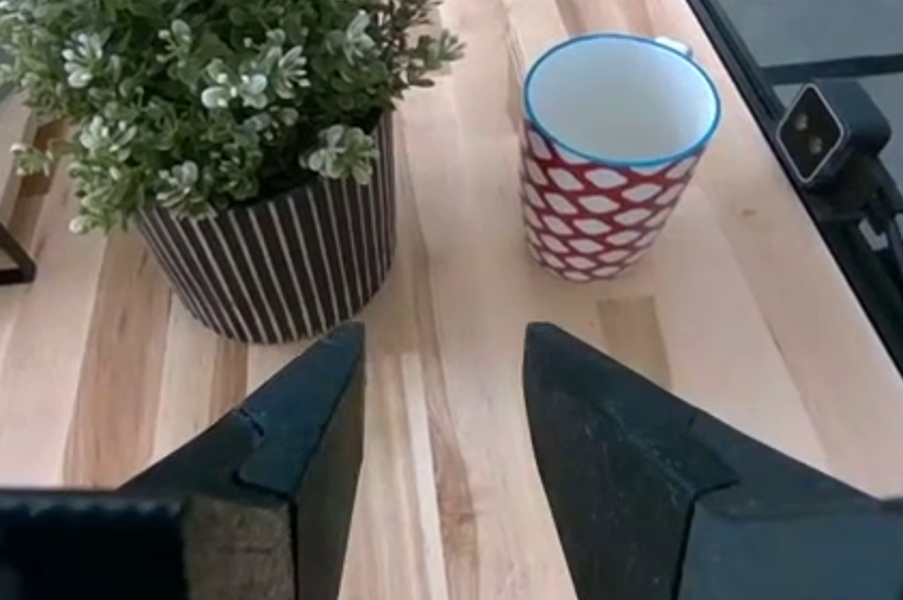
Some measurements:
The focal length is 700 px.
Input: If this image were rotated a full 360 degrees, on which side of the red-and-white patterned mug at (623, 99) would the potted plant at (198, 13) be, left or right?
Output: left
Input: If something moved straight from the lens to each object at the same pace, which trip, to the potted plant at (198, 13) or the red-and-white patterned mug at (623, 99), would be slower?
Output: the red-and-white patterned mug
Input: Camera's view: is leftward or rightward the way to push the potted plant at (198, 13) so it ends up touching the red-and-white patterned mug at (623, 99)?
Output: rightward
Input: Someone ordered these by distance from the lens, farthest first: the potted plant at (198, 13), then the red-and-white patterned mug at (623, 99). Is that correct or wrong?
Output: wrong
